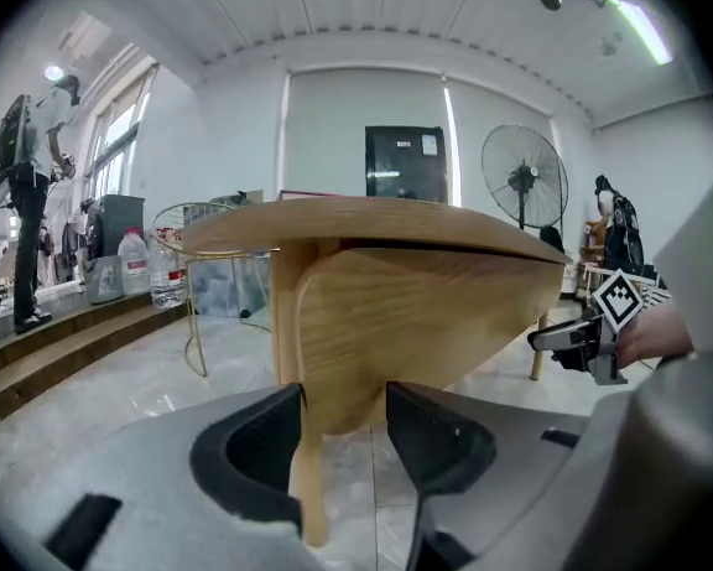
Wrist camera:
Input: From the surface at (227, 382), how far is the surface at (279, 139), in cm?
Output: Estimated: 208.3 centimetres.
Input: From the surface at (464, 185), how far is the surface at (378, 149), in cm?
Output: Estimated: 142.8 centimetres.
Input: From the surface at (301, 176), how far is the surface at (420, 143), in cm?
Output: Estimated: 128.7 centimetres.
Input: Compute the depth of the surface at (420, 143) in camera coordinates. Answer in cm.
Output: Roughly 75.9 centimetres from the viewpoint.
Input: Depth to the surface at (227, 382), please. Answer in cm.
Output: The depth is 52.7 centimetres.
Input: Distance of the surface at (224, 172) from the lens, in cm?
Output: Roughly 144.6 centimetres.
